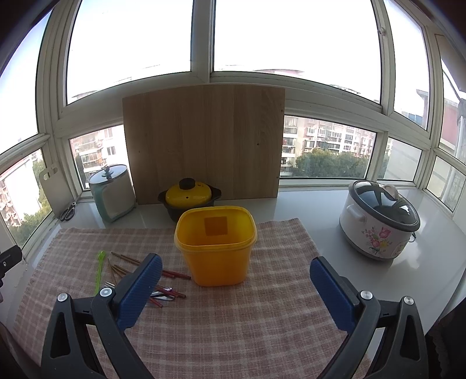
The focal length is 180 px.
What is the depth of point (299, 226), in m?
0.528
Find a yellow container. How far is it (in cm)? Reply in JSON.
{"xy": [215, 238], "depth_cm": 41.0}
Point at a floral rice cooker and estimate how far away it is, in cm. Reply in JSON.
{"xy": [379, 221], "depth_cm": 33.7}
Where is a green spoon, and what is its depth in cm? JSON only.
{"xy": [101, 255], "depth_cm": 39.9}
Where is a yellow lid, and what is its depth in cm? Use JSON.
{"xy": [188, 194], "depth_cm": 51.0}
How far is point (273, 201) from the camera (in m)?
0.664
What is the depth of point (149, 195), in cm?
62.8
